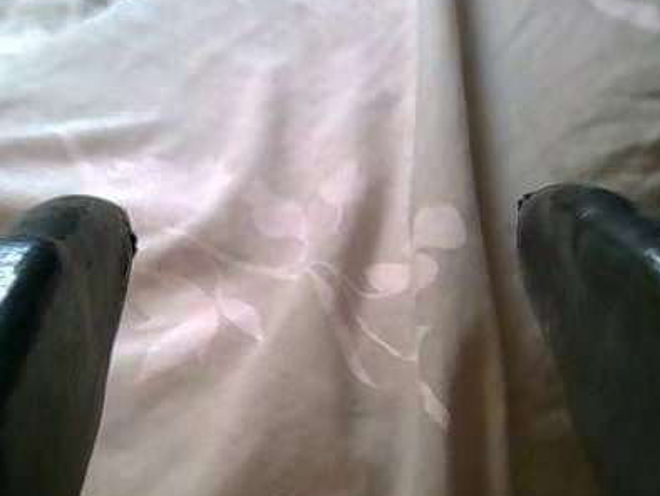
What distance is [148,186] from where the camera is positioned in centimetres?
26.1

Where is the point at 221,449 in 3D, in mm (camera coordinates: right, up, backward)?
(-28, -54, -175)

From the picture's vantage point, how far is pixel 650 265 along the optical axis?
0.068 m

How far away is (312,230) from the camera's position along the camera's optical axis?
0.231 metres

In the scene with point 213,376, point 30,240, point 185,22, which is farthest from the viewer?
point 185,22

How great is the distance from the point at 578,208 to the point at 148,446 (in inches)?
5.48

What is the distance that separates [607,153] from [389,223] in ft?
0.310

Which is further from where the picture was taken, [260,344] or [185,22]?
[185,22]

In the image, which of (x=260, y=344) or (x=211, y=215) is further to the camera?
(x=211, y=215)

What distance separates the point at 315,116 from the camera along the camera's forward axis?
28.5cm

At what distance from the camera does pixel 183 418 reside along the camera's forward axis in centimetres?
18.5

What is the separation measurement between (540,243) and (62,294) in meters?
0.064

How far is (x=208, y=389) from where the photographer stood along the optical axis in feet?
0.622

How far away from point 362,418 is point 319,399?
13 millimetres

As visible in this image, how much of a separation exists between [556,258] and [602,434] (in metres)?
0.023

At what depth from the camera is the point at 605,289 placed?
0.246 ft

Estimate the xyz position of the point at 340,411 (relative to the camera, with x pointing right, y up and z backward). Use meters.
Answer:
(0.003, -0.044, -0.178)

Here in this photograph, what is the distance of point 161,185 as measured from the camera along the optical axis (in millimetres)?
262

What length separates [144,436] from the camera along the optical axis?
18.3cm

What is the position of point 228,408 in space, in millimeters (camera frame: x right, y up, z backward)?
(-28, -44, -184)

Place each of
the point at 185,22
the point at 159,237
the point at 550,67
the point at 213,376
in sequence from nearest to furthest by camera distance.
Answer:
the point at 213,376 → the point at 159,237 → the point at 550,67 → the point at 185,22

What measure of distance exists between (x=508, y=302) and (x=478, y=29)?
0.542 feet
